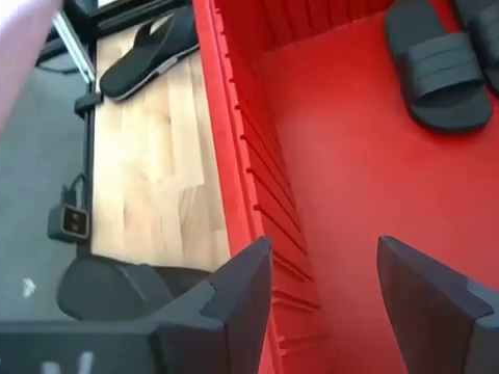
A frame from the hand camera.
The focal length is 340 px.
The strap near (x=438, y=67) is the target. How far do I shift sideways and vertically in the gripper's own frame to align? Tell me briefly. It's 6.4 inches right and 2.1 inches up.
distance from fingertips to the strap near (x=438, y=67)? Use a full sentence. From the fingertips, the distance to the strap near (x=438, y=67) comes to 15.2 inches.
